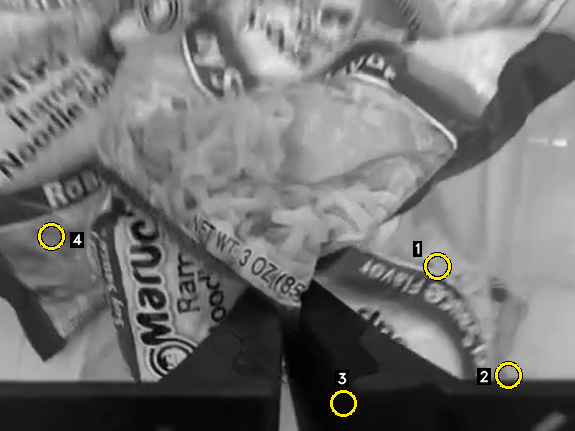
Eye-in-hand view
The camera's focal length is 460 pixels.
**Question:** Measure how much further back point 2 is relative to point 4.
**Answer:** about 52 mm

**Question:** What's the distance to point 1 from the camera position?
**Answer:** about 167 mm

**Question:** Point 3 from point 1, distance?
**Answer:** about 113 mm

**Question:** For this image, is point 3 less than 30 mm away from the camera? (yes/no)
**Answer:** no

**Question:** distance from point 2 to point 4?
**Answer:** about 216 mm

